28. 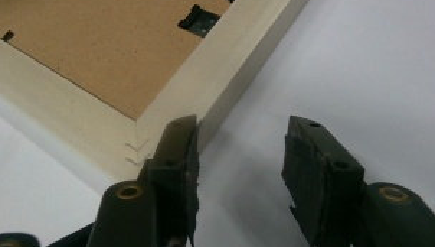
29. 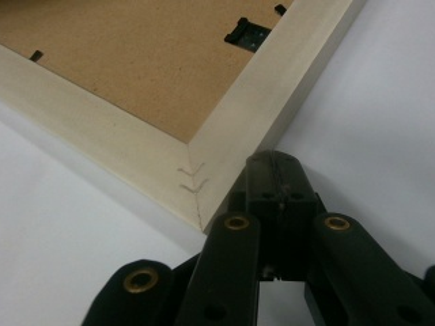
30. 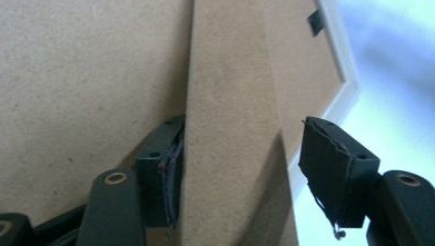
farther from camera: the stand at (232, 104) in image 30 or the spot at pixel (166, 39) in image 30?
The spot at pixel (166, 39) in image 30.
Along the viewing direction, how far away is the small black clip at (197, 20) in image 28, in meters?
0.151 m.
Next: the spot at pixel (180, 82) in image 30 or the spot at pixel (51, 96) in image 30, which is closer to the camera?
The spot at pixel (51, 96) in image 30.
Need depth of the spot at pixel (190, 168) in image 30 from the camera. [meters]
0.081 m.
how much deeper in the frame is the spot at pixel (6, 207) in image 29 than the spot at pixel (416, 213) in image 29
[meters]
0.039 m.
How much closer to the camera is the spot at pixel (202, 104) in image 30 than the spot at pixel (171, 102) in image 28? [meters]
0.022 m.
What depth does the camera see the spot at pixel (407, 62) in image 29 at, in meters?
0.120 m.
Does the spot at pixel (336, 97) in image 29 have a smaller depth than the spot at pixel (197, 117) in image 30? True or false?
False.
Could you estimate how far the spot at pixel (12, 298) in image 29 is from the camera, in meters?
0.118 m.
